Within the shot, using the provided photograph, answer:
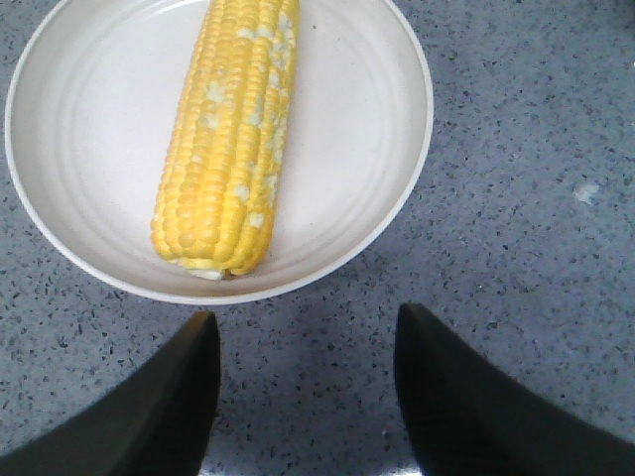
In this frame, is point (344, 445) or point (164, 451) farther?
point (344, 445)

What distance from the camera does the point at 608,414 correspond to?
204mm

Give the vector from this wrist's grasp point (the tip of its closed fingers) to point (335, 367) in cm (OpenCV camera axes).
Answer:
(1.2, 3.4, 8.7)

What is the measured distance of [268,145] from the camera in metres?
0.198

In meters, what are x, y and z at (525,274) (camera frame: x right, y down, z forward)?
(0.100, 0.026, 0.224)

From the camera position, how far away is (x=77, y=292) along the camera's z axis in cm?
21.8

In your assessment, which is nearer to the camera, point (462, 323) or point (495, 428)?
point (495, 428)

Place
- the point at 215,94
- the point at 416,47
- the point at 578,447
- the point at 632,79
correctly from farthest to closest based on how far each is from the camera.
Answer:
the point at 632,79 → the point at 416,47 → the point at 215,94 → the point at 578,447

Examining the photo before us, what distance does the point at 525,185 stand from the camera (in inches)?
9.38

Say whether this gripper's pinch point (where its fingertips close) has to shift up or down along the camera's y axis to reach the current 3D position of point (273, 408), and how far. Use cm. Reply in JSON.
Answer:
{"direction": "down", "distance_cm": 4.9}

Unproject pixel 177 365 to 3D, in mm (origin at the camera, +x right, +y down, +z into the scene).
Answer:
(-23, 26, 87)

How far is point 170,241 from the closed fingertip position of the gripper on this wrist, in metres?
0.082

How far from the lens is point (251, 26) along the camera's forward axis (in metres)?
0.205

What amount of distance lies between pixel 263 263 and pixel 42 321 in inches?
3.90

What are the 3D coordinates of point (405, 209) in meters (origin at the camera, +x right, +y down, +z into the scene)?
(0.047, -0.003, 0.232)

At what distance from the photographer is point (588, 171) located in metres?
0.240

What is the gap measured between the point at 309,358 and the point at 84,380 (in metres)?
0.093

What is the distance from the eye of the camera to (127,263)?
210 millimetres

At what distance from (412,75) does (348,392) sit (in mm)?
149

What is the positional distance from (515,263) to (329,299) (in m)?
0.087

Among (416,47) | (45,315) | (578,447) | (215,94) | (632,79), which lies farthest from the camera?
(632,79)

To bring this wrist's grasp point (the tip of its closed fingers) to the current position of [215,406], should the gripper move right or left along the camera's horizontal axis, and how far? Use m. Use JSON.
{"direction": "left", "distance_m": 0.021}

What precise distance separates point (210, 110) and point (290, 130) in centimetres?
5.9

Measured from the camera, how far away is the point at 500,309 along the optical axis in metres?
0.219

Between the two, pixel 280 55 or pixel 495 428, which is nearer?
pixel 495 428

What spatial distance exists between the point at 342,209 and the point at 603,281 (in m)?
0.121

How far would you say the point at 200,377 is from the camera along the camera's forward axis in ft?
0.319
